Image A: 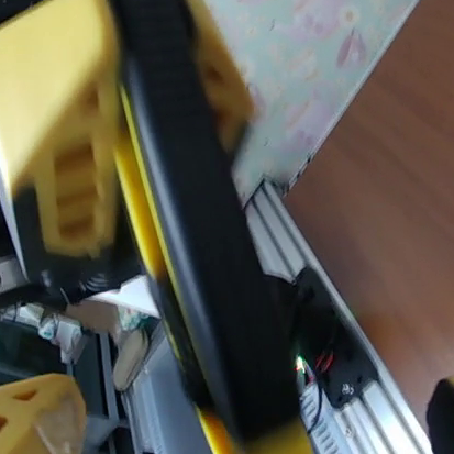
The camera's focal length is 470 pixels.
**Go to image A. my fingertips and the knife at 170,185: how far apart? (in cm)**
5.1

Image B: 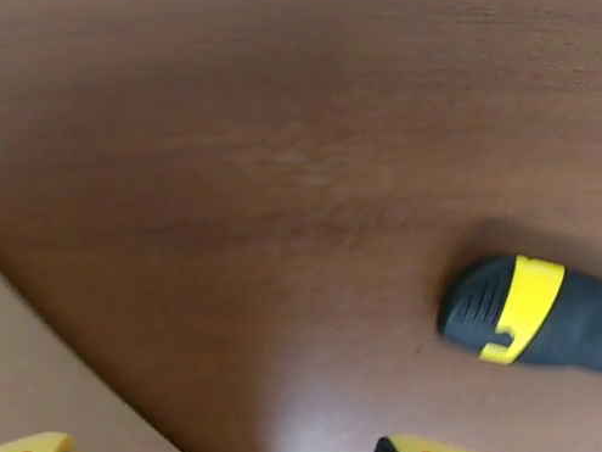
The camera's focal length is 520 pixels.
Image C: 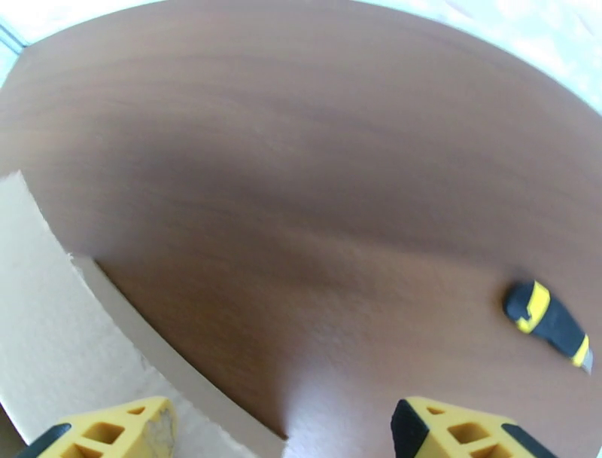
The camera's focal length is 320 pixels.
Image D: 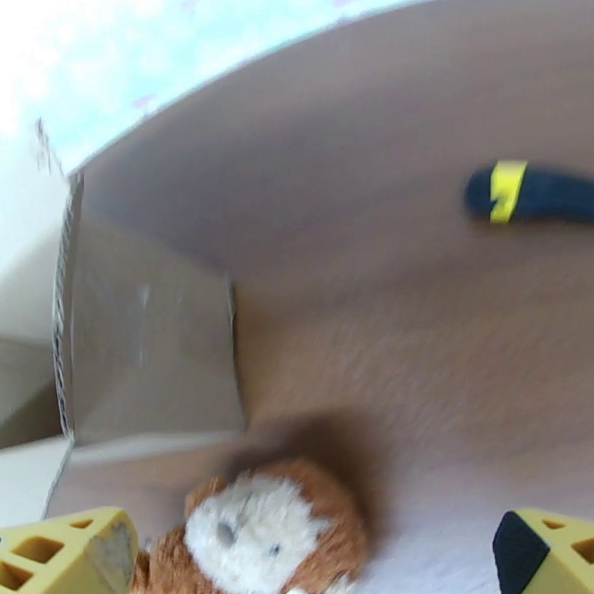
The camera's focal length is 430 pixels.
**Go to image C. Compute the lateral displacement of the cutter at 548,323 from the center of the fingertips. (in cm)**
21.6 right

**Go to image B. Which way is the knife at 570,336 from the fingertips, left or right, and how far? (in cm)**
12.4 right

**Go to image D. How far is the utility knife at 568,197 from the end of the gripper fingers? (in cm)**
26.4

